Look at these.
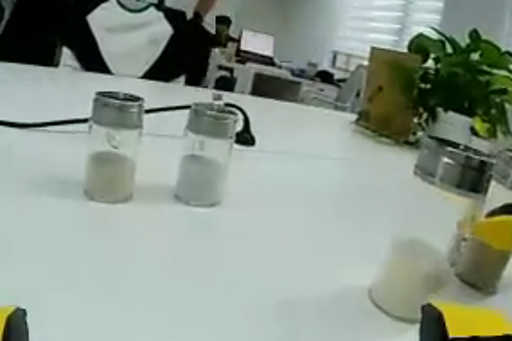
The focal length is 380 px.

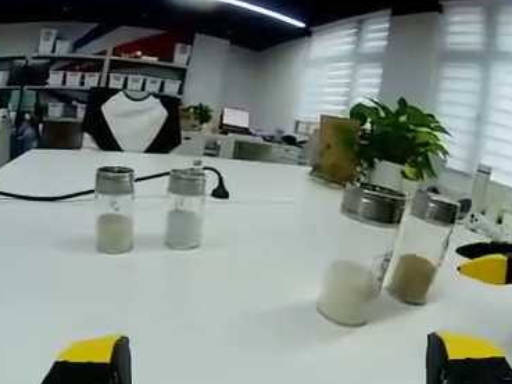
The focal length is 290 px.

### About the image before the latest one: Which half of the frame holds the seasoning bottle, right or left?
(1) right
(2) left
2

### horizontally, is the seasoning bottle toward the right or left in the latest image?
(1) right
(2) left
1

